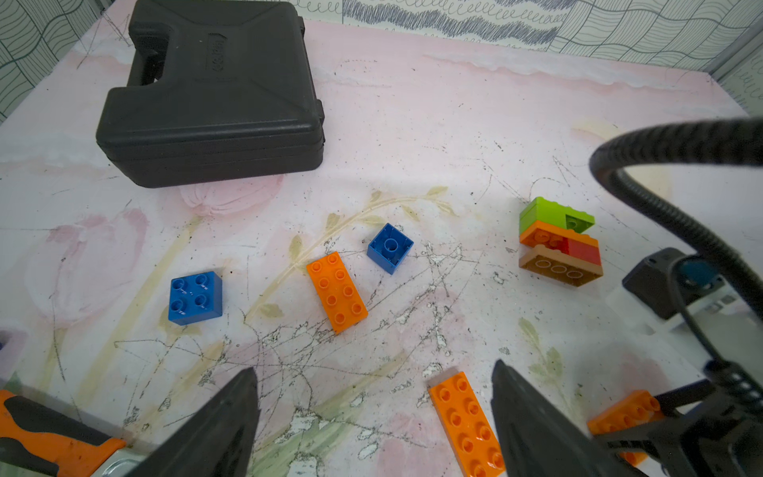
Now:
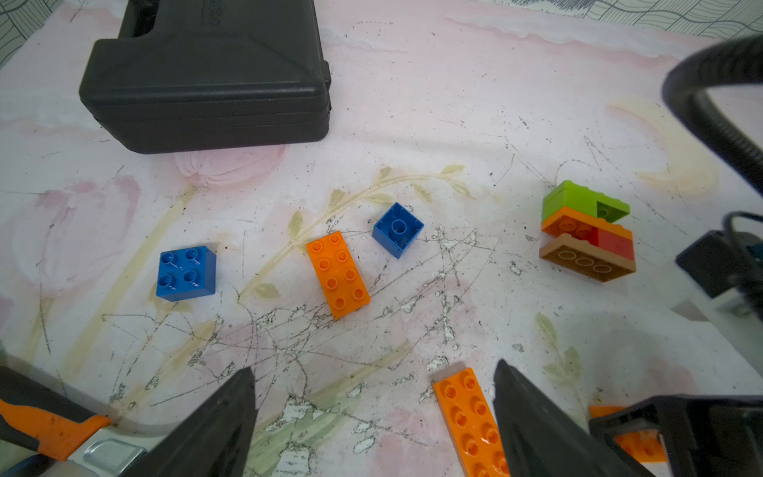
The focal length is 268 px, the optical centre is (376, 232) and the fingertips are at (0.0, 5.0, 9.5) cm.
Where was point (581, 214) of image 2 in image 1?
[552, 226]
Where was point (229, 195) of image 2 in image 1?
[232, 223]
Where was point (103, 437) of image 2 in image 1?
[120, 458]
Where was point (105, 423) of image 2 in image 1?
[121, 445]
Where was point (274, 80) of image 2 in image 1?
[274, 119]
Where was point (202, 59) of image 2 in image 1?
[208, 102]
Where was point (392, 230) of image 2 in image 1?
[385, 249]
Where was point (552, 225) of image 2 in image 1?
[528, 237]
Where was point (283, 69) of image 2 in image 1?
[281, 109]
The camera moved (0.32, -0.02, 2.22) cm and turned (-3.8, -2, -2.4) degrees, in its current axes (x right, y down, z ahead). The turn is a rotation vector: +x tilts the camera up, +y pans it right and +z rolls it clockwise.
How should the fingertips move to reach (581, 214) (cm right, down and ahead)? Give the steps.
Same point in image 1: (552, 226)
Lens distortion: small
With the camera's turn undone = (552, 226) rotated by (3.8, 2, 2.4) degrees = (567, 216)
Disparity in x = 567 − 581 = -14 px
Pixels from centre = 567 − 376 = 191 px
Depth = (focal length × move right − pixels from centre × move ahead) / disparity = (268 × 0.32 − 191 × 2.22) / (-14) = (85.76 − 424.02) / (-14) = -338.26 / (-14) = 24.2 cm
Right of the camera = (x − centre x) × depth / focal length = (581 − 376) × 24.2 / 268 = 18.5 cm
Down from the camera = (y − centre y) × depth / focal length = (214 − 232) × 24.2 / 268 = -1.6 cm
Offset = (right, down, depth) − fingertips = (18.5, -1.6, 24.2) − (0.0, 5.0, 9.5) = (18.5, -6.6, 14.7) cm
Between the fingers? no
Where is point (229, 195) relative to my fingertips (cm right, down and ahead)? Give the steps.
Same point in image 1: (232, 223)
Lens distortion: small
With the camera's turn undone = (232, 223) rotated by (3.8, 2, 2.4) degrees = (244, 200)
Disparity in x = 244 − 229 = 15 px
Pixels from centre = 244 − 376 = -132 px
Depth = (focal length × move right − pixels from centre × move ahead) / disparity = (268 × 0.32 − (-132) × 2.22) / 15 = (85.76 − (-293.04)) / 15 = 378.8 / 15 = 25.3 cm
Right of the camera ≈ -13.8 cm
Down from the camera ≈ -3.2 cm
Offset = (right, down, depth) − fingertips = (-13.8, -3.2, 25.3) − (0.0, 5.0, 9.5) = (-13.8, -8.2, 15.8) cm
Between the fingers? no
